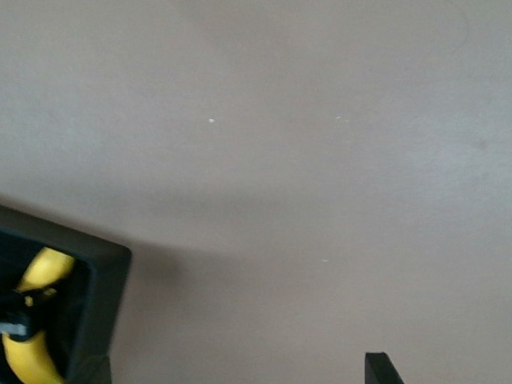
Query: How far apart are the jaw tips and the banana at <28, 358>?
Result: 39.6 centimetres.
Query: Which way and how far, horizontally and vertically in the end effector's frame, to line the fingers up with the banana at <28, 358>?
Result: Left by 24.2 centimetres; down by 13.8 centimetres.
